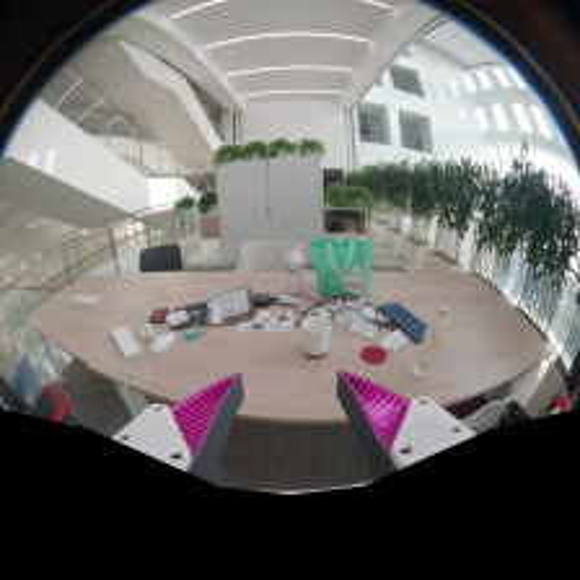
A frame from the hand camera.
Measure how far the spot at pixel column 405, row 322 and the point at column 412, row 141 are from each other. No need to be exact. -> I'd say 263 inches.
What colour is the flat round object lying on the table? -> The flat round object is dark red.
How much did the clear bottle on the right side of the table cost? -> Can't tell from the photo.
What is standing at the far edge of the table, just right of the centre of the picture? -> It is a green bag with pale handles.
